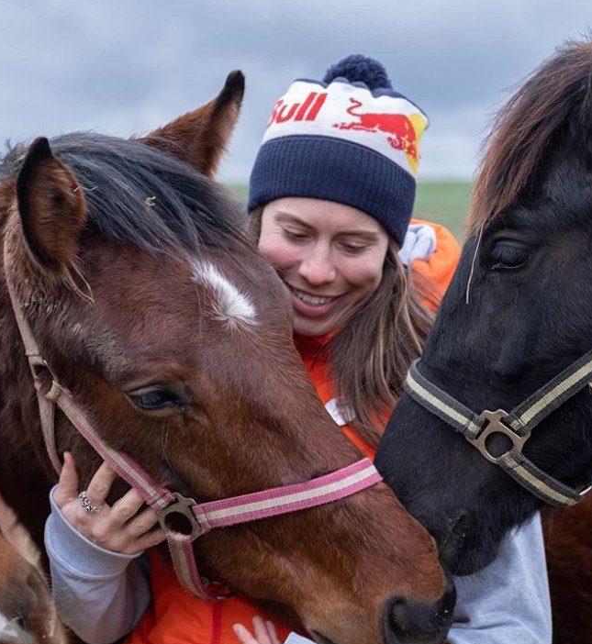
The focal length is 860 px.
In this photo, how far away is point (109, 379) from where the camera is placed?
2133 mm

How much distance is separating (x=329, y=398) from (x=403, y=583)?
72 centimetres

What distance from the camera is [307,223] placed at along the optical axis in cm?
277

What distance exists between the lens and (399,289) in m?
2.84

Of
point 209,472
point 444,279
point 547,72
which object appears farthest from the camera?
point 444,279

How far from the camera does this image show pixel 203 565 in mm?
2287

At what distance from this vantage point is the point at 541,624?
2.40 m

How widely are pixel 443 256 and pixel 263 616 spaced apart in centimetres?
149

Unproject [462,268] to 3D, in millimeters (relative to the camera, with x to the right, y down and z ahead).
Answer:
(483, -156, 2502)

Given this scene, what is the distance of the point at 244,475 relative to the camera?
6.93 feet

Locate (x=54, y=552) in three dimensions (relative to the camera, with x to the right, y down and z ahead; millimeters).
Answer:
(-661, 632, 2323)

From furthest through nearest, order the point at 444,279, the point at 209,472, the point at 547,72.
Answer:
the point at 444,279 > the point at 547,72 > the point at 209,472

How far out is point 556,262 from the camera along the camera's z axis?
7.62 feet

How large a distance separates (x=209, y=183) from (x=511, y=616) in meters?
1.48

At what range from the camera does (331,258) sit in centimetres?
274

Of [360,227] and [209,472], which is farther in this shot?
[360,227]

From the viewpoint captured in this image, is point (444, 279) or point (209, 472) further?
point (444, 279)

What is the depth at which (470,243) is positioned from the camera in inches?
98.5

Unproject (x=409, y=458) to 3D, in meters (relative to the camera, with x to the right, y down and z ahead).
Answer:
(0.32, 0.39, 2.44)

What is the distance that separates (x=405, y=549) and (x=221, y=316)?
0.74 meters

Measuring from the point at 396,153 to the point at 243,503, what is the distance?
136 centimetres

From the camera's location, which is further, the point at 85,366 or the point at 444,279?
the point at 444,279

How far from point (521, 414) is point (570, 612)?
3.40 feet
